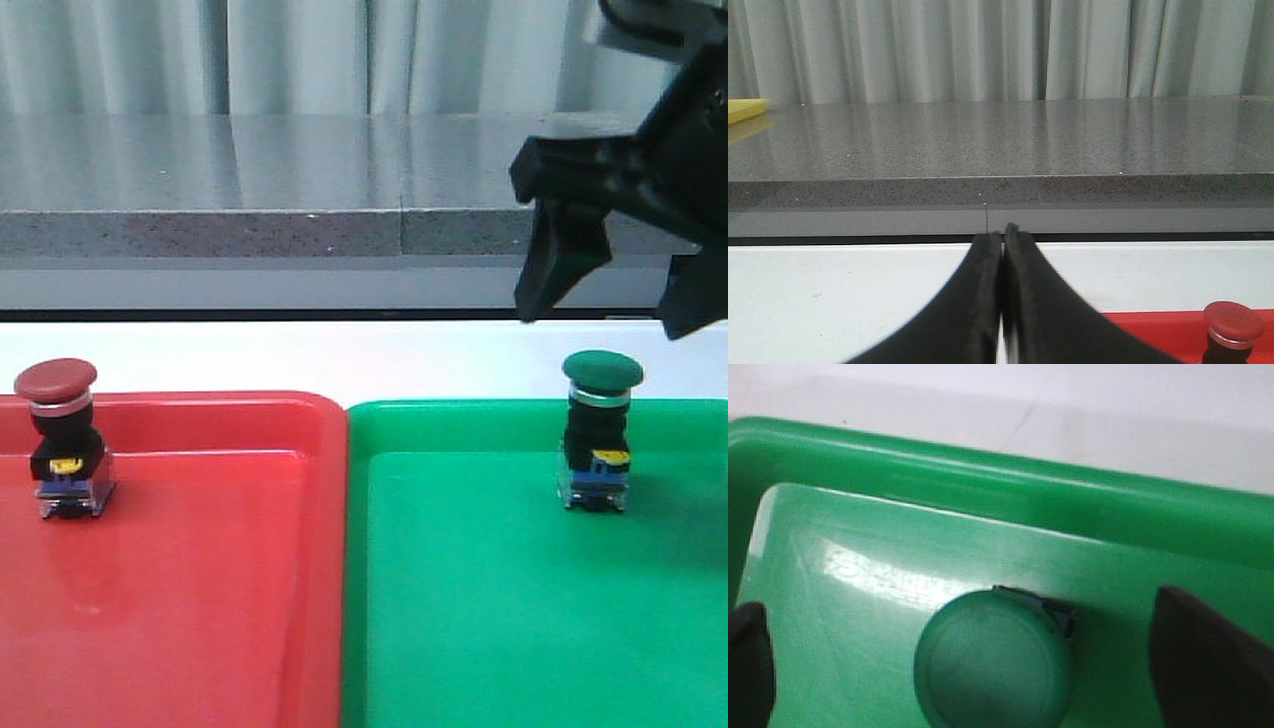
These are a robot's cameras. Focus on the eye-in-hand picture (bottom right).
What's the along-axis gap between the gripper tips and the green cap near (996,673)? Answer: 0.8 in
